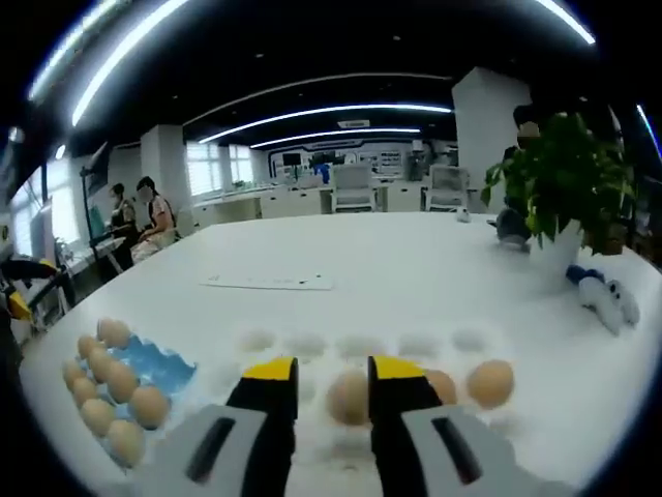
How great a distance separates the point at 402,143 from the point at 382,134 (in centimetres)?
52.1

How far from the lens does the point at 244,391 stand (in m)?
0.066

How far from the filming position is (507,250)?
302mm

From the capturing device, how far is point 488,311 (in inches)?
8.23

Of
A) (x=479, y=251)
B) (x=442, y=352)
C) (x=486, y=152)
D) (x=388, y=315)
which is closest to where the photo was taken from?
(x=442, y=352)

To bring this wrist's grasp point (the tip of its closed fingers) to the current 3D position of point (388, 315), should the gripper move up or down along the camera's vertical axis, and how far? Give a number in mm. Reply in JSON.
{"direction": "down", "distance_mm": 23}

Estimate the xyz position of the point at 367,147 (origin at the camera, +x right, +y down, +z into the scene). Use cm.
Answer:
(77.1, -243.7, 439.9)

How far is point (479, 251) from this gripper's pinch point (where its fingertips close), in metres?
0.338

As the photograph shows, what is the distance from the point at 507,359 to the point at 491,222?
1.310 ft

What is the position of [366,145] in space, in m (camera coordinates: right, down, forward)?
(0.748, -2.486, 4.389)

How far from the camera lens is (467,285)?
270 mm

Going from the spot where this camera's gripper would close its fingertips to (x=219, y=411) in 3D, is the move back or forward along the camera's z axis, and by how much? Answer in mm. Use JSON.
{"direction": "back", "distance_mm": 78}

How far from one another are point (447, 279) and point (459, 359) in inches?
6.16

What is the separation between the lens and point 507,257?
0.283 metres

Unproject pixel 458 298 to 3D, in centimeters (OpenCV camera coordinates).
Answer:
(16.8, 5.7, 25.3)

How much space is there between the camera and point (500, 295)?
22.1 centimetres

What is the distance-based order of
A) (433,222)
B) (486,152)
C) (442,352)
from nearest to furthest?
(442,352), (433,222), (486,152)

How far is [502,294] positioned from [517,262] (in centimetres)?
9.5

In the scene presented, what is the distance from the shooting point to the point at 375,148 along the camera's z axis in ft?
14.423

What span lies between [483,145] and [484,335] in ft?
7.665

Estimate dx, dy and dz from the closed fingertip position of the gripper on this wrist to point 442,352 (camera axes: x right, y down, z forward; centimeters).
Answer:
(10.1, 4.4, 6.1)

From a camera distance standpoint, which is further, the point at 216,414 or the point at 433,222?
the point at 433,222

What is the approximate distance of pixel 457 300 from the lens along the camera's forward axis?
9.89 inches

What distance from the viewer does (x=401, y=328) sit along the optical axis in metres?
0.245

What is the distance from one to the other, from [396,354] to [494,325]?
119 mm

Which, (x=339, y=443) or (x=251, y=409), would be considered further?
(x=339, y=443)

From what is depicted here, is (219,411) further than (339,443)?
No
